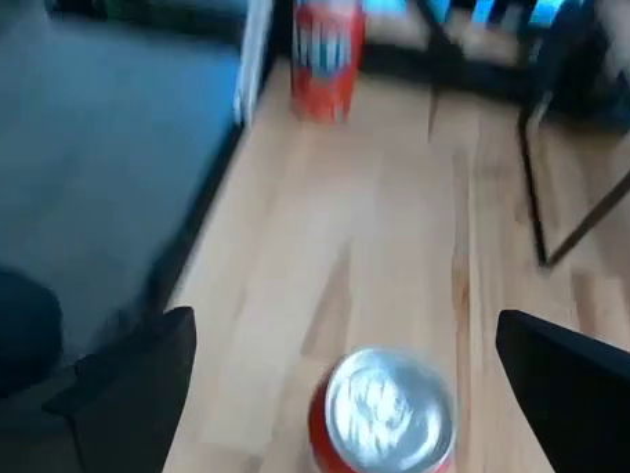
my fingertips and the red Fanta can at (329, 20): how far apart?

Approx. 349 mm

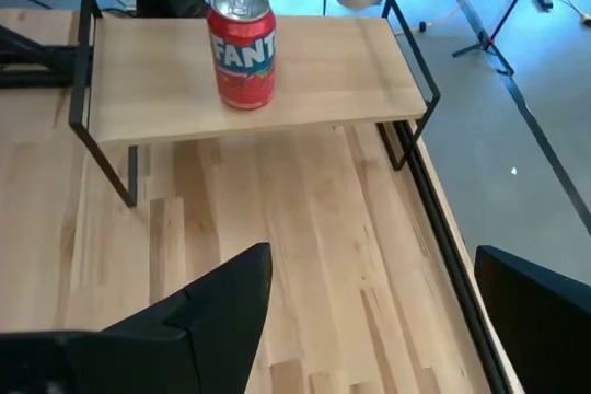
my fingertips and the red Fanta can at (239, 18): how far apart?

Approx. 302 mm

